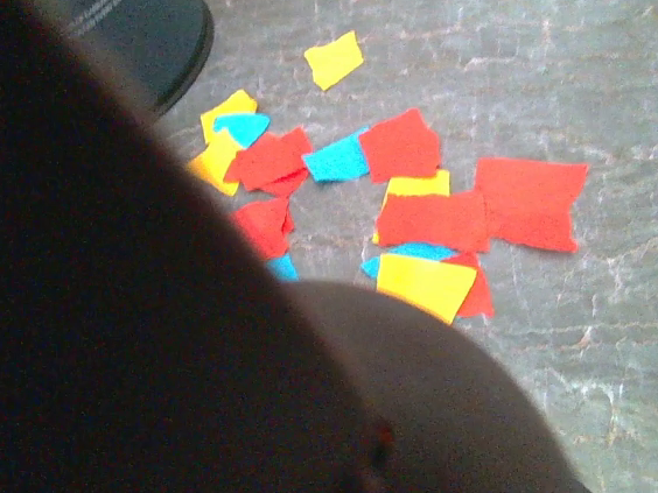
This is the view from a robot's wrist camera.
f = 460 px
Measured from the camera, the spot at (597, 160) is 29.5 cm away.
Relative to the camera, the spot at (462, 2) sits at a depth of 38.2 cm.
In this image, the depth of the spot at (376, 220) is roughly 31.2 cm.
